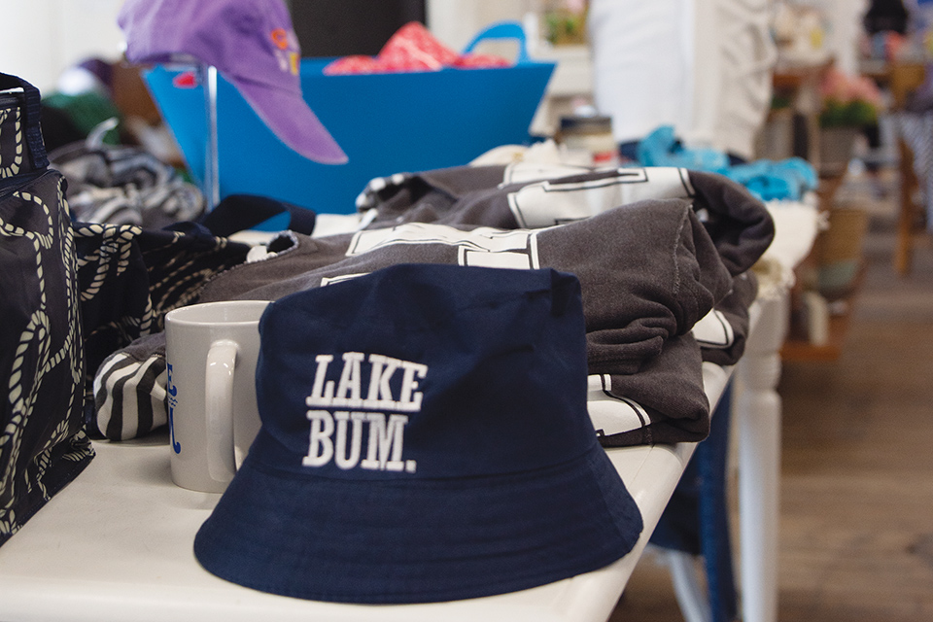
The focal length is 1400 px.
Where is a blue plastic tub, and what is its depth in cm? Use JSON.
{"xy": [360, 125], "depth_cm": 169.8}
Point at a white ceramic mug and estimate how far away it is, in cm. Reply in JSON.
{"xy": [212, 390], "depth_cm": 84.4}
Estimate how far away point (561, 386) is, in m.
0.77
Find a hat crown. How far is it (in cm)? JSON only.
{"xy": [426, 376], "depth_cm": 74.4}
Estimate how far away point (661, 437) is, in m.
0.92
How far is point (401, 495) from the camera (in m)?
0.73
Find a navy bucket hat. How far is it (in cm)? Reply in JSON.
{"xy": [420, 443], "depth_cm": 74.3}
